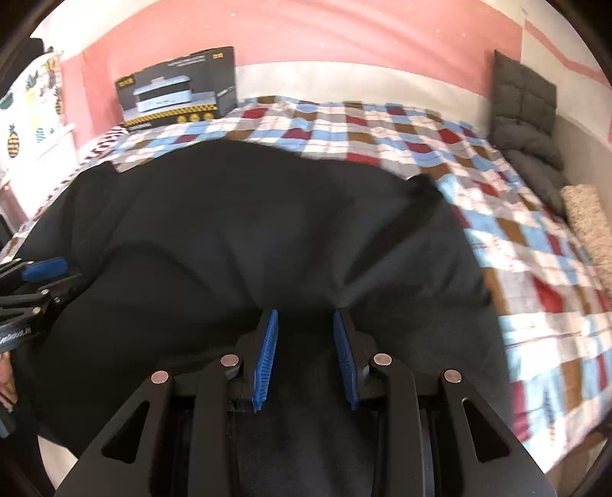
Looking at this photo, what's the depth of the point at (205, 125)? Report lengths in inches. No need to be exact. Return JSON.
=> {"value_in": 22}
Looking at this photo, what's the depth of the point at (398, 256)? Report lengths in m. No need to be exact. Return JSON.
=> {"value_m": 0.14}
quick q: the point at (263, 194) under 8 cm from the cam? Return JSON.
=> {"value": false}
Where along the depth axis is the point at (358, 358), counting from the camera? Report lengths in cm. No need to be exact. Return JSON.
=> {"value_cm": 8}
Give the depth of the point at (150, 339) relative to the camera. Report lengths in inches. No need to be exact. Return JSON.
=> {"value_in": 4}
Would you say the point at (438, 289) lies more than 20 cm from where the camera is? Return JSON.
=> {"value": false}
